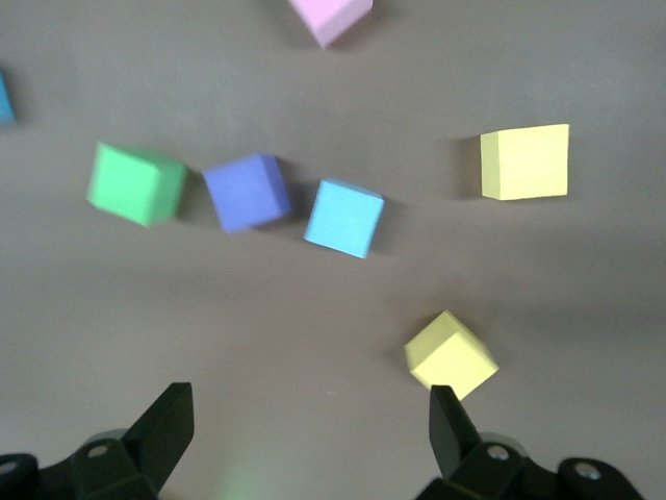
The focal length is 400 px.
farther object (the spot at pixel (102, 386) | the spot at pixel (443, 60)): The spot at pixel (102, 386).
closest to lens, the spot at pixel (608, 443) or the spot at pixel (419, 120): The spot at pixel (419, 120).
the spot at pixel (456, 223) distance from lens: 434 millimetres.
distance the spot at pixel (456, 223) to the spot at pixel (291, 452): 355 millimetres.
